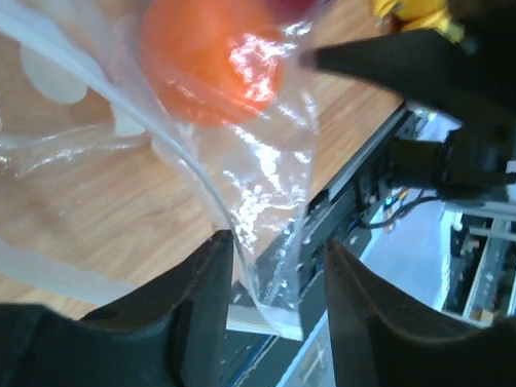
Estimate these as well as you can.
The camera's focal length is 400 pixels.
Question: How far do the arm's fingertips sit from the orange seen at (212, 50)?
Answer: My estimate: 9.4 centimeters.

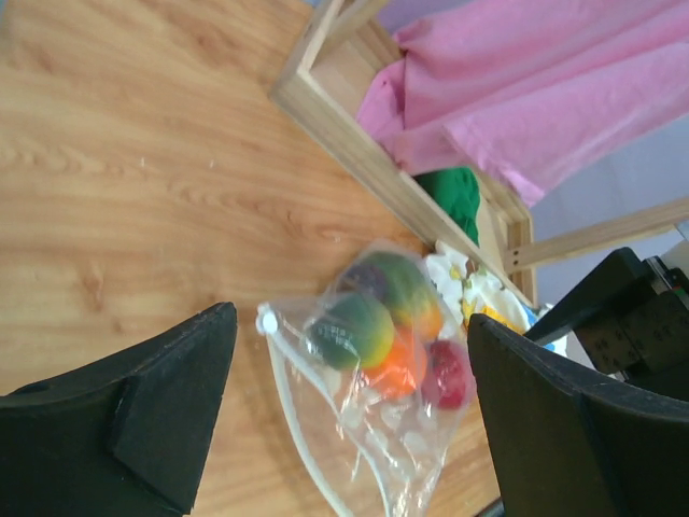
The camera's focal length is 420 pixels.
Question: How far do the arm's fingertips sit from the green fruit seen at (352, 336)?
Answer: My estimate: 22.7 centimeters.

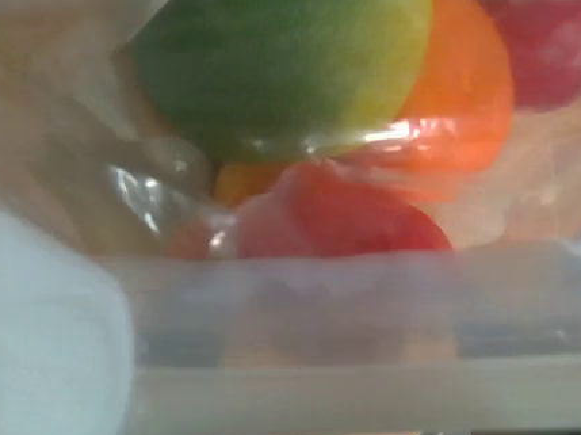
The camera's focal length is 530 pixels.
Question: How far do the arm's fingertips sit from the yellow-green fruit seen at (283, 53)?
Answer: My estimate: 6.7 centimeters.

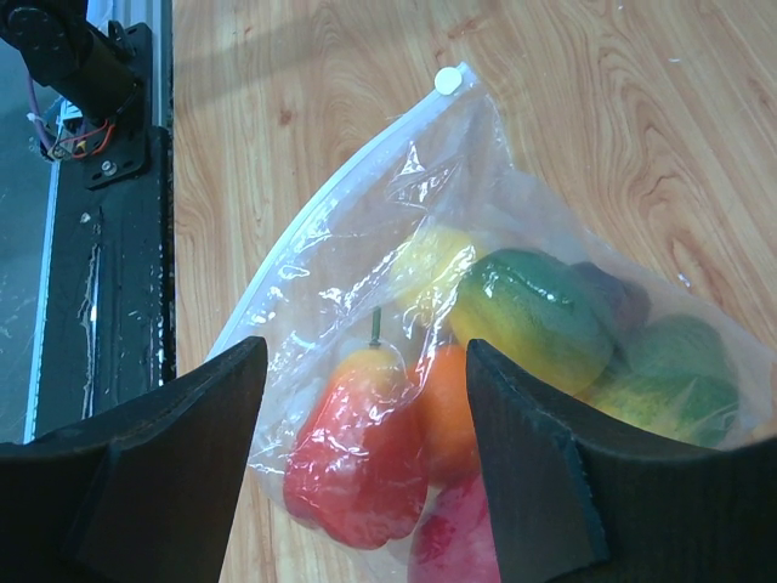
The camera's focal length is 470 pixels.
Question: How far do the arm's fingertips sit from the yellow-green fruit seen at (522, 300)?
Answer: My estimate: 8.2 centimeters.

